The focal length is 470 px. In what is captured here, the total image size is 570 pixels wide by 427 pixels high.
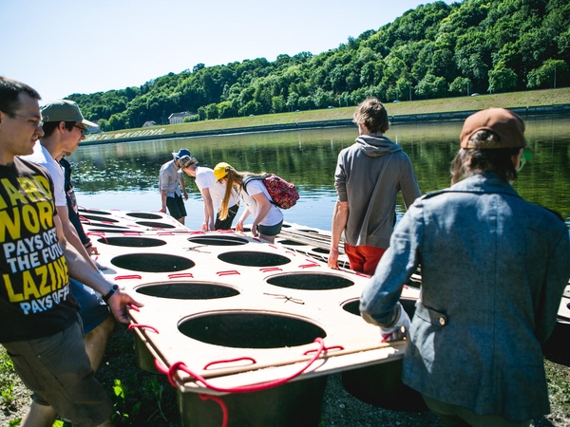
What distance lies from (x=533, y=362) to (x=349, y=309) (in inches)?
83.1

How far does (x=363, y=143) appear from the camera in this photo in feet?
13.4

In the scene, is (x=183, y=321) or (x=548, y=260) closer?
(x=548, y=260)

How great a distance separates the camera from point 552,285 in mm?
2035

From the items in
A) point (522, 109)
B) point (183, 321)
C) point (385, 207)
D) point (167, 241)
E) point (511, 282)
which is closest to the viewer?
point (511, 282)

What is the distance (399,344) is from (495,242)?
3.87ft

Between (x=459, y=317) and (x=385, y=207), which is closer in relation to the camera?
(x=459, y=317)

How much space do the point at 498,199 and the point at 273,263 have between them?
3.85 m

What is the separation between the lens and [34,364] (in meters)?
2.58

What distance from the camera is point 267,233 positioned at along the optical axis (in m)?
6.64

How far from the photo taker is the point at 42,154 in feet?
12.1

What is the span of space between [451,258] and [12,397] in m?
4.05

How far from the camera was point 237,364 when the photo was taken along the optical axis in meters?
2.70

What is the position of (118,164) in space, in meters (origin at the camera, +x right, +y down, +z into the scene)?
(-15.43, -4.53, 43.65)

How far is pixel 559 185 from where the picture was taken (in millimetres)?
17117

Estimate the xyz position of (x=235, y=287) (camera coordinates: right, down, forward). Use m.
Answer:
(-0.46, 0.68, 4.32)

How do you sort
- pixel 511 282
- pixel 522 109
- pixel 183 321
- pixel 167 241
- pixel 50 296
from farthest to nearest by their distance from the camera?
1. pixel 522 109
2. pixel 167 241
3. pixel 183 321
4. pixel 50 296
5. pixel 511 282

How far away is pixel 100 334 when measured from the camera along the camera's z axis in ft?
12.2

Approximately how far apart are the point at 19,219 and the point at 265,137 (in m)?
67.6

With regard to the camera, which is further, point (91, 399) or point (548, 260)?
point (91, 399)

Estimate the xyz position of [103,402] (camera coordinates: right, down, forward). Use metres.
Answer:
(-1.12, 1.17, 2.90)

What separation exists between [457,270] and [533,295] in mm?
355

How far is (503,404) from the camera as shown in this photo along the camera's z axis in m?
2.03
